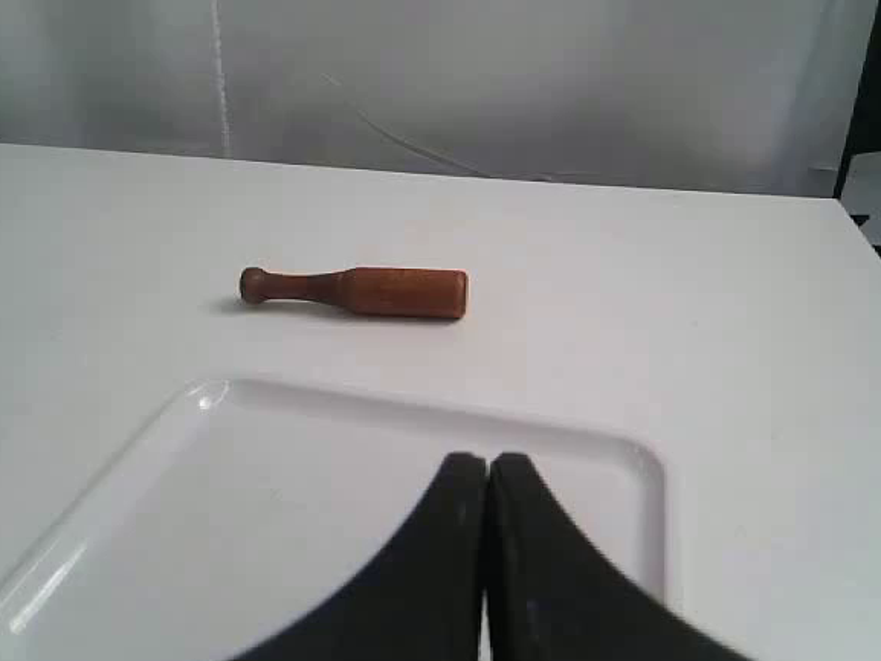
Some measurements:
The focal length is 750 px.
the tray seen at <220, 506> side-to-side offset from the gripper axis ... 12 cm left
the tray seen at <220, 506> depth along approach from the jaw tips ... 20 cm
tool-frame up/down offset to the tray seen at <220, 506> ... 12 cm down
